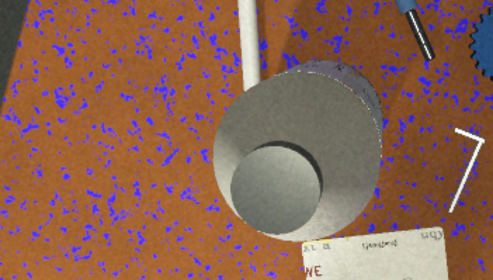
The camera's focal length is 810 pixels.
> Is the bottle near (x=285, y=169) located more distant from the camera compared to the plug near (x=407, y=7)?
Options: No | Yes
No
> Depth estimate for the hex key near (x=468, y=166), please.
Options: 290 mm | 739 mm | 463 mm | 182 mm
463 mm
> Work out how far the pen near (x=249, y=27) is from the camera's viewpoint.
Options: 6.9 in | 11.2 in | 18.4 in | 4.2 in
18.4 in
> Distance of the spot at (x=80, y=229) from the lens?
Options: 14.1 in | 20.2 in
20.2 in
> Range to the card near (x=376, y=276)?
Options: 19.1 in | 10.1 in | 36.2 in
19.1 in
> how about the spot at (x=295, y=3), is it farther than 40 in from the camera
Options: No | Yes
No
